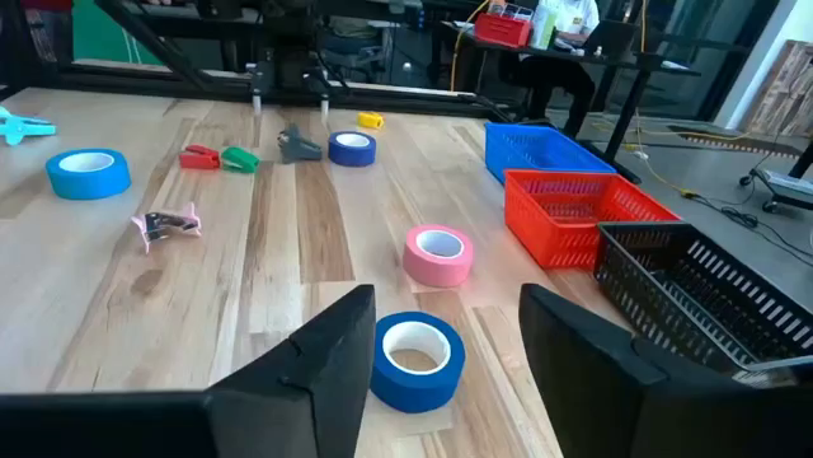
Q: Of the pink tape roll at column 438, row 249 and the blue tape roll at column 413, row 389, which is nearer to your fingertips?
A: the blue tape roll
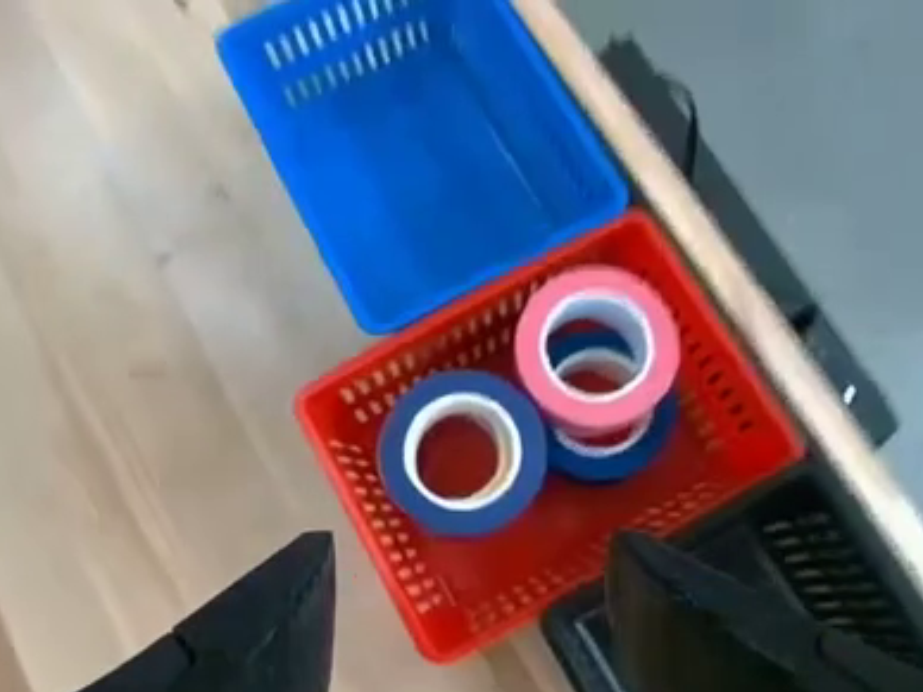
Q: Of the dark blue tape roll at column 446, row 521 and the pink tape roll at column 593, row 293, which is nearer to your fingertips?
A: the dark blue tape roll
